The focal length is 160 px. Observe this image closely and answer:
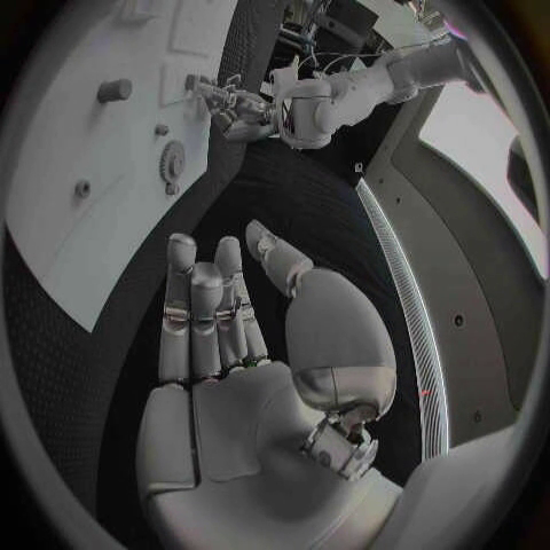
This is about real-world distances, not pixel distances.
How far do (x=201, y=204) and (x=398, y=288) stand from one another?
7.977ft

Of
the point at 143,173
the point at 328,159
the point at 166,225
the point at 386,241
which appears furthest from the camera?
the point at 328,159

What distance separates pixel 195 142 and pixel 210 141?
0.08 m

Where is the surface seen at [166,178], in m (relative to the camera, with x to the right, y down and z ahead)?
(-0.184, -0.137, 0.213)

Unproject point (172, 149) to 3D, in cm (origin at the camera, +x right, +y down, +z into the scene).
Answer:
(-17.4, -17.7, 20.2)

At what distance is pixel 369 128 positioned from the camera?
7.185 feet

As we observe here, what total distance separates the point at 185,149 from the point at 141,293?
0.25 meters

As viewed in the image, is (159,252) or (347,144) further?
(347,144)

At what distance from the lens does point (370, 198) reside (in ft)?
8.50

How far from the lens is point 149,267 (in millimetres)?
252

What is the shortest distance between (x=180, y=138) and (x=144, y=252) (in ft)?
0.60

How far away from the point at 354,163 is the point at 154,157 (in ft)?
11.94

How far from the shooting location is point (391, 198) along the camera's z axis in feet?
7.15

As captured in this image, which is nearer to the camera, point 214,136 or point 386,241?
point 214,136

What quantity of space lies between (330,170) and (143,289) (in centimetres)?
356.9

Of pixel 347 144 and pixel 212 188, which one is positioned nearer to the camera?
pixel 212 188

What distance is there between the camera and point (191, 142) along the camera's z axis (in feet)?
0.83

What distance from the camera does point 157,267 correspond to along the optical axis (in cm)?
28.3

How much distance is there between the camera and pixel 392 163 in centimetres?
202.9

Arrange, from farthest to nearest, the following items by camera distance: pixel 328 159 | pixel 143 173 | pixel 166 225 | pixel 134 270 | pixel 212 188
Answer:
pixel 328 159 > pixel 212 188 > pixel 166 225 > pixel 134 270 > pixel 143 173

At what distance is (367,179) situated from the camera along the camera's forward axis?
2796 millimetres

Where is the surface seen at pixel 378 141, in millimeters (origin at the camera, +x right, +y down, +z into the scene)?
(2248, -2245, 2289)

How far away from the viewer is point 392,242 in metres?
2.00
